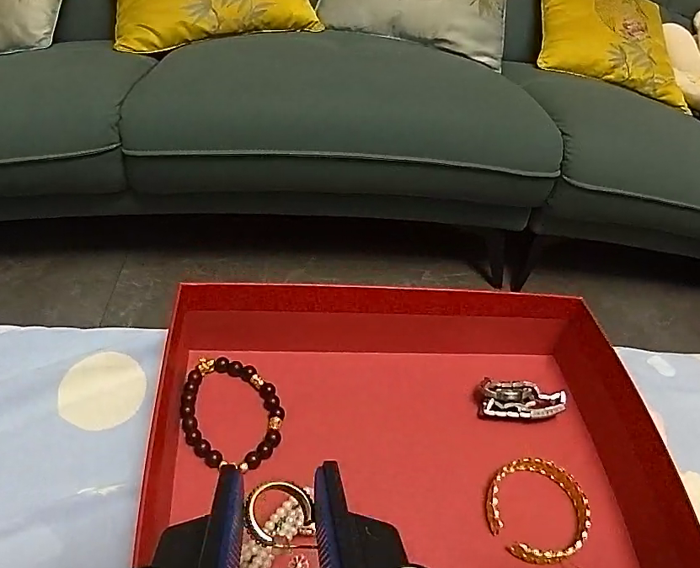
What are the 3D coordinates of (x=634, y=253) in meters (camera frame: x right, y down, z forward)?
(0.768, -0.103, 1.260)

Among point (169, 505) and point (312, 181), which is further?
point (312, 181)

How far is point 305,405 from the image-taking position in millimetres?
268

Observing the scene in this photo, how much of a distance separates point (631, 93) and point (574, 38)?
179mm

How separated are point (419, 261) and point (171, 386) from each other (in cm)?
88.6

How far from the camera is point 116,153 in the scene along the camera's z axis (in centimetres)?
71.5

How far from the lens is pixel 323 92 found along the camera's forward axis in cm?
76.1

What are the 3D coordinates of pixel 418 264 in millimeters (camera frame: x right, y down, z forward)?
(141, -41, 1072)

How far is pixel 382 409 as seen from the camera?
273 mm

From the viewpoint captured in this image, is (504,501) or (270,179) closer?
(504,501)

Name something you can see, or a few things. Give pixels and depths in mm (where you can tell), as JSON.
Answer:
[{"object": "green sofa", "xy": [322, 142], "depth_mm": 739}, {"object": "gold hoop earring", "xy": [273, 511]}, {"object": "red tray", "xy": [644, 429], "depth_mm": 231}, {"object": "dark bead bracelet", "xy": [229, 415]}, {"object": "gold bangle", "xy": [538, 519]}]

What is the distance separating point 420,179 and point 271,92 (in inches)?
10.18

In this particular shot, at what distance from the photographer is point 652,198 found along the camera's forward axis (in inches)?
32.51

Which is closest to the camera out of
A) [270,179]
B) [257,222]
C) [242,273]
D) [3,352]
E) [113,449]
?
[113,449]

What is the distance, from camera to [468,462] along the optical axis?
25.3 centimetres

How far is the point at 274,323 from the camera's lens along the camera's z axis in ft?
0.93

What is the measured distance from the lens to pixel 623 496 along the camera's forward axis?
236 mm

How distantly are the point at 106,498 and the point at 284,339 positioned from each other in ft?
0.43
